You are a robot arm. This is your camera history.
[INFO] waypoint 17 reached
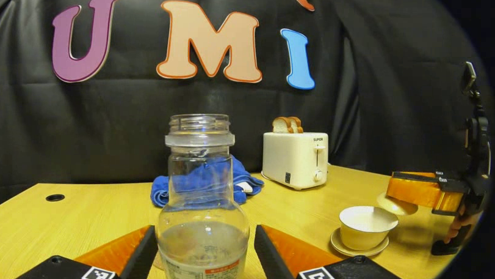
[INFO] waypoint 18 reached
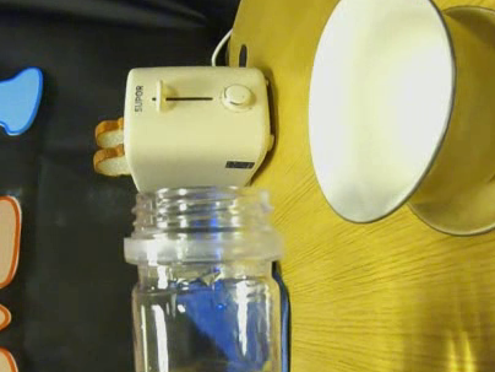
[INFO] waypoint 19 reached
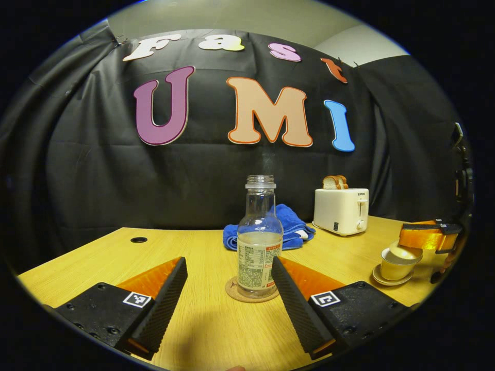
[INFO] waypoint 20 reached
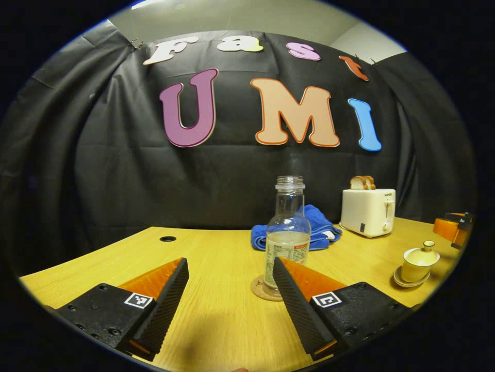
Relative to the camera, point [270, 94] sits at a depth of 50 centimeters.
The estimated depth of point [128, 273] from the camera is 20 centimeters.
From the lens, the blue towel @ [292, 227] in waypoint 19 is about 42 centimeters away.
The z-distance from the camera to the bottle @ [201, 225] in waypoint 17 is 9 centimeters.
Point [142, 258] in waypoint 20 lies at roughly 27 centimeters from the camera.
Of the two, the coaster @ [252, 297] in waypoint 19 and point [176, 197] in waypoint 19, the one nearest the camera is the coaster @ [252, 297] in waypoint 19.
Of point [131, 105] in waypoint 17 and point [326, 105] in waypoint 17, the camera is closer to point [131, 105] in waypoint 17.
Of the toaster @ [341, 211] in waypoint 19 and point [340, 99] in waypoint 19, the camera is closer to the toaster @ [341, 211] in waypoint 19.
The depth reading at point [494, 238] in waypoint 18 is 13 centimeters.
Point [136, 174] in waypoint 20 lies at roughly 50 centimeters from the camera.
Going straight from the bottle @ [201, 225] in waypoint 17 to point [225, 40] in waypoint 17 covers 58 centimeters.
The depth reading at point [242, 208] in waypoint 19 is 54 centimeters.
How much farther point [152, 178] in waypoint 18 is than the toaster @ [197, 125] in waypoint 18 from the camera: 8 centimeters.
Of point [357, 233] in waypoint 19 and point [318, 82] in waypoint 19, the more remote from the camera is point [318, 82] in waypoint 19.
